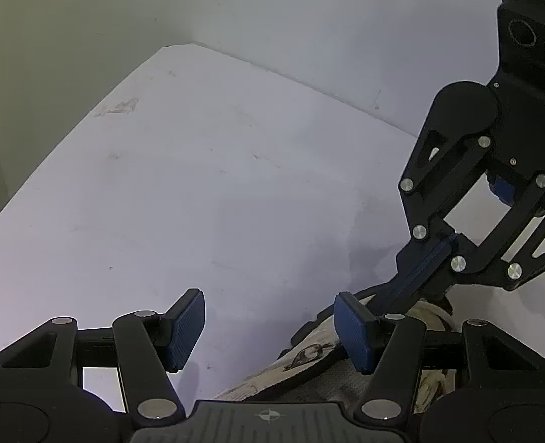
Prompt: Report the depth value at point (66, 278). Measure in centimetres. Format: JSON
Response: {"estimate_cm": 22.0}

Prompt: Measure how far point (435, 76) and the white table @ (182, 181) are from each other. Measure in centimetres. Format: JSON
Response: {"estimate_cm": 32.9}

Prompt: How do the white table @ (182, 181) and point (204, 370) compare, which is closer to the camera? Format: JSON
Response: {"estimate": "point (204, 370)"}

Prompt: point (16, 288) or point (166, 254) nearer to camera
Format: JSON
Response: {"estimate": "point (16, 288)"}

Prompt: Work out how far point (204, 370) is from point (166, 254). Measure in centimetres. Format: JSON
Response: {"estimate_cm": 8.6}

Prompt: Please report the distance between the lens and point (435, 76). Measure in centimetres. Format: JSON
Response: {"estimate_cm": 41.3}

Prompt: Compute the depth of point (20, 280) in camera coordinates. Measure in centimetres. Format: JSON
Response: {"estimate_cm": 20.6}

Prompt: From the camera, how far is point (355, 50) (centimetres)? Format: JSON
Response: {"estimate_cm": 41.7}

